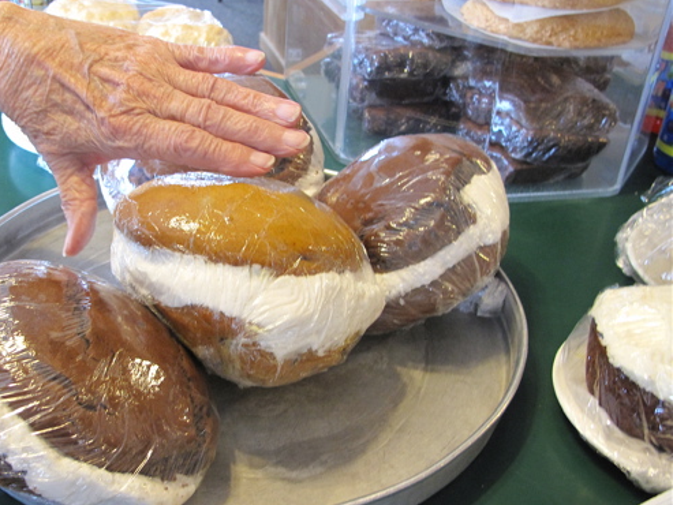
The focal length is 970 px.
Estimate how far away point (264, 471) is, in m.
0.503
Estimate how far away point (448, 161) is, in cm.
54.1
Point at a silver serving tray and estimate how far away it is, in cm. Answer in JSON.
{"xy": [306, 425], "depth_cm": 52.6}
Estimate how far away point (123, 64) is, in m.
0.543
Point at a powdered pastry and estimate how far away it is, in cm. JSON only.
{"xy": [97, 8], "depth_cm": 78.7}
